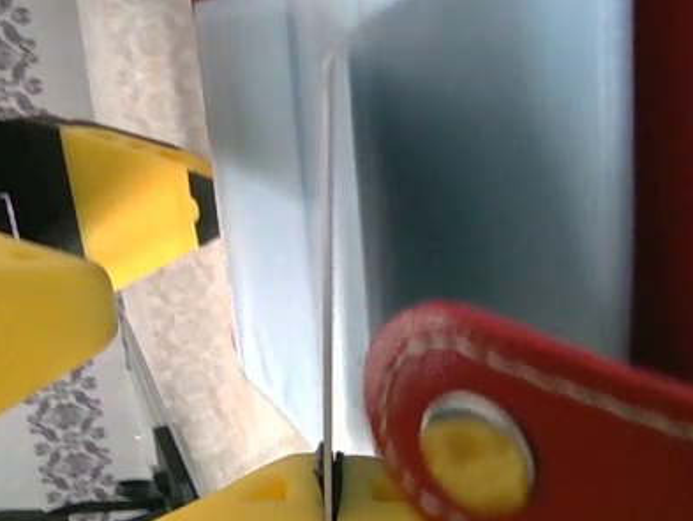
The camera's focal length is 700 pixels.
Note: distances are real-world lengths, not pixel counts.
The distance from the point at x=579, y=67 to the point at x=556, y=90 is 0.3 centimeters.
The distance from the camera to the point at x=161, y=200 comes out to 21.9 centimeters.
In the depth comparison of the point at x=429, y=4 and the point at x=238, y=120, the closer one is the point at x=429, y=4.
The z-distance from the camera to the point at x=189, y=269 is 30.5 centimeters.
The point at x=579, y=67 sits 6.5 centimeters from the camera.
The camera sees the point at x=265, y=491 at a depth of 8.0 centimeters.
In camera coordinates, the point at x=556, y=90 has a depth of 6.8 centimeters.
